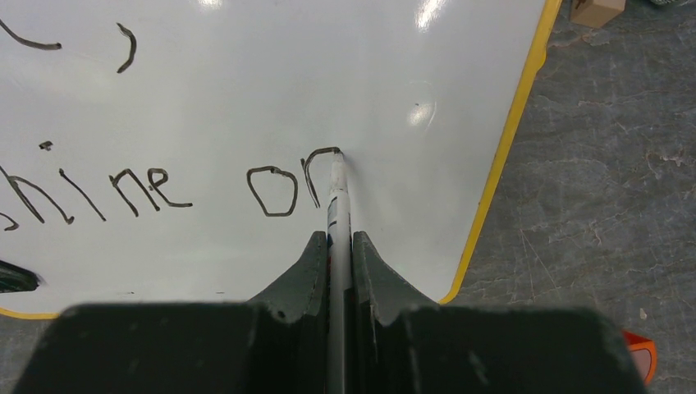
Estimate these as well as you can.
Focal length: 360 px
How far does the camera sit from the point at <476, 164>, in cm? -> 18.6 cm.
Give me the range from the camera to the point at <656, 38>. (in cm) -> 34.4 cm.
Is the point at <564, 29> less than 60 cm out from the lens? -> Yes.
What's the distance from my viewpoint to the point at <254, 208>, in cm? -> 20.0 cm.
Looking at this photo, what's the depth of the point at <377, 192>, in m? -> 0.200 m.
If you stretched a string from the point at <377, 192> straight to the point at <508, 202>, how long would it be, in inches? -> 7.0 in.
